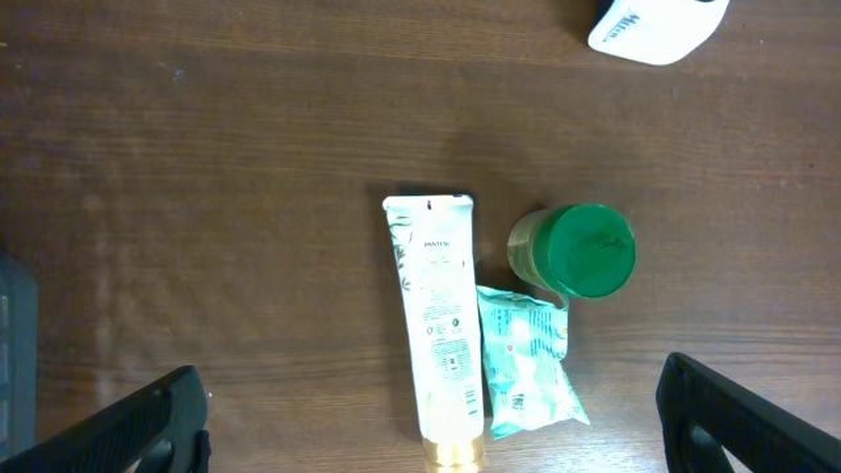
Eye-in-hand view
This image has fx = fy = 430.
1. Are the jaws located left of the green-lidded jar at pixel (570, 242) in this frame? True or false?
True.
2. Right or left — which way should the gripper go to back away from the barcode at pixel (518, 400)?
Left.
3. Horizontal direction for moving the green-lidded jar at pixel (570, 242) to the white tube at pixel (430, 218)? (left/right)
Left.
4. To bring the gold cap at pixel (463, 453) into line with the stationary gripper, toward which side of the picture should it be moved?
Left.
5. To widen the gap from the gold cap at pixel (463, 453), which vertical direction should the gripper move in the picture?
Up.
